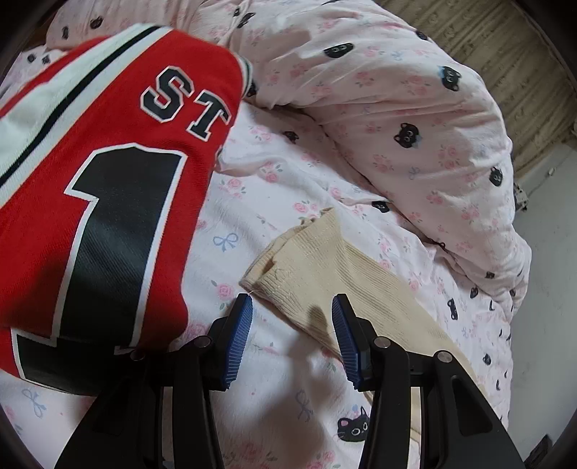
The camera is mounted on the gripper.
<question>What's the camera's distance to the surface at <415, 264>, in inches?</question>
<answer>10.2 inches</answer>
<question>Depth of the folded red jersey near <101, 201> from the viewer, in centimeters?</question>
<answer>4.6 centimeters</answer>
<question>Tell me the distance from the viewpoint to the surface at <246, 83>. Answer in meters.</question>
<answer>0.133 meters</answer>
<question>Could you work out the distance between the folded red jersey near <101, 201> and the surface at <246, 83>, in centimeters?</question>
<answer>14.2 centimeters</answer>
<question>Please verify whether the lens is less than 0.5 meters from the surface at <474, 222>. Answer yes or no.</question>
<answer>Yes</answer>
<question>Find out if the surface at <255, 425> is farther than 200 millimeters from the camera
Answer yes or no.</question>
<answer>No</answer>
